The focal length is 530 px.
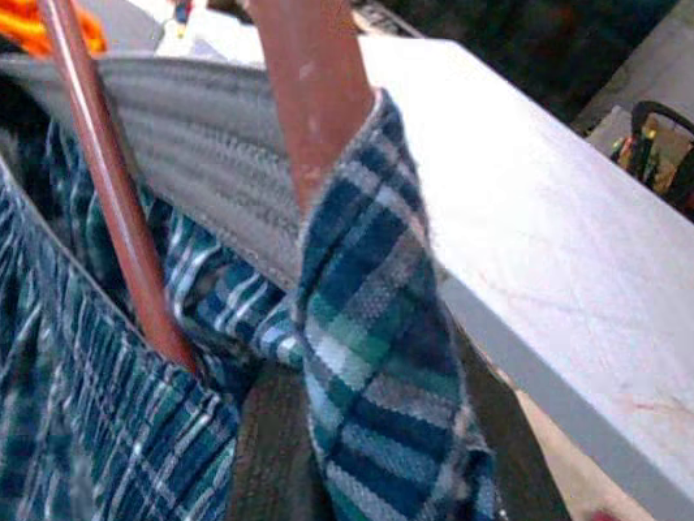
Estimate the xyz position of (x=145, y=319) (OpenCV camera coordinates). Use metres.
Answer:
(-0.035, 0.010, 0.091)

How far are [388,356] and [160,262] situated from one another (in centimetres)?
5.5

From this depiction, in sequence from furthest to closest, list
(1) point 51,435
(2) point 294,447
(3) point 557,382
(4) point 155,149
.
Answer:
(3) point 557,382, (1) point 51,435, (4) point 155,149, (2) point 294,447

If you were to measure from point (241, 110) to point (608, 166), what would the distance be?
1148 mm

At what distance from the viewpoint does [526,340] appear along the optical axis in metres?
0.484

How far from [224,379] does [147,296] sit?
2.2 cm

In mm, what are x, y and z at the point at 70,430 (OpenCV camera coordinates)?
(-61, 37, 113)

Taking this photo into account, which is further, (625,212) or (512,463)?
(625,212)

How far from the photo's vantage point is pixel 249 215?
0.237 ft

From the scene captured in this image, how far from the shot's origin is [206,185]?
0.261ft

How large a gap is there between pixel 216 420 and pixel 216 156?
0.132 feet

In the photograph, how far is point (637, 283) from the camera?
71.3 cm

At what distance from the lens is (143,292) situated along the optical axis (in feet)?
0.299

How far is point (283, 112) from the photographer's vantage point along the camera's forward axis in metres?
0.060

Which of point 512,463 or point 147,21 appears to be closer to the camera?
point 512,463

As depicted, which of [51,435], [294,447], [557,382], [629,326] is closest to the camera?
[294,447]

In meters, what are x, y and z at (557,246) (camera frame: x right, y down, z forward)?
(0.258, -0.017, 0.662)

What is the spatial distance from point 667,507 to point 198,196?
0.512m

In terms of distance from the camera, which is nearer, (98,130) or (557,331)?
(98,130)

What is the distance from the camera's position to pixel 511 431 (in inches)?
2.65

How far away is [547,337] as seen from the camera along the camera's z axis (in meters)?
0.506

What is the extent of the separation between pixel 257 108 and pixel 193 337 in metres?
0.040

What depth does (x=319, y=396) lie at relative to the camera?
0.057 meters
